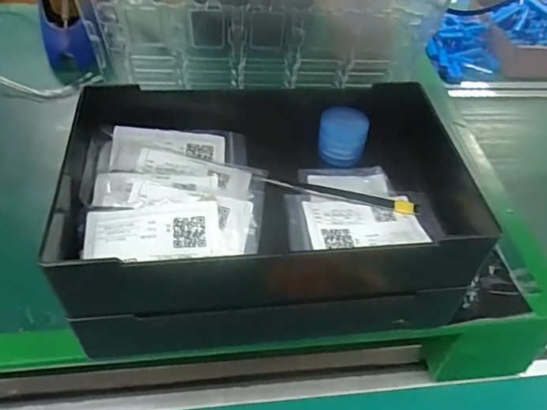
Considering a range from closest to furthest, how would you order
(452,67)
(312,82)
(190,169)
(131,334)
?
(131,334) → (190,169) → (312,82) → (452,67)

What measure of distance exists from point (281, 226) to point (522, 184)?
47.9 cm

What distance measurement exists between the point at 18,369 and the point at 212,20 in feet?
0.901

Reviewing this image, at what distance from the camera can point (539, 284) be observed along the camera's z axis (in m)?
0.395

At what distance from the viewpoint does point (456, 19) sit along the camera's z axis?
83.7cm

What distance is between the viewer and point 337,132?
37.8 cm

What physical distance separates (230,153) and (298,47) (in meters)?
0.100

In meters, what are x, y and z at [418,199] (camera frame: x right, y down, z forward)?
(0.108, -0.004, 0.366)

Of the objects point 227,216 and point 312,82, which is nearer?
point 227,216

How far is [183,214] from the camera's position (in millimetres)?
321

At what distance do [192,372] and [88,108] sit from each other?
0.234 metres

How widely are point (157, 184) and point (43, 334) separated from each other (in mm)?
132

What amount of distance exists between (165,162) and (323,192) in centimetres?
11.6

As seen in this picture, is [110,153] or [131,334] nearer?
[131,334]

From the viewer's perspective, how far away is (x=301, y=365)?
44.6cm

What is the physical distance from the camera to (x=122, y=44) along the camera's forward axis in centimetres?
37.9

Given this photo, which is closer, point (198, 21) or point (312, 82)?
point (198, 21)

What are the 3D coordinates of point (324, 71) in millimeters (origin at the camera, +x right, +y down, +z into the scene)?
(43, -112, 417)

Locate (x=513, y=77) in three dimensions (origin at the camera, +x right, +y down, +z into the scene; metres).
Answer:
(0.397, -0.211, 0.804)

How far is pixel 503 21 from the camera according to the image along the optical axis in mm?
812

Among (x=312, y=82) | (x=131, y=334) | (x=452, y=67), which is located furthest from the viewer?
(x=452, y=67)

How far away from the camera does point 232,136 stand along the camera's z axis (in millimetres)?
389

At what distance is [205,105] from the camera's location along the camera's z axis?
1.449ft
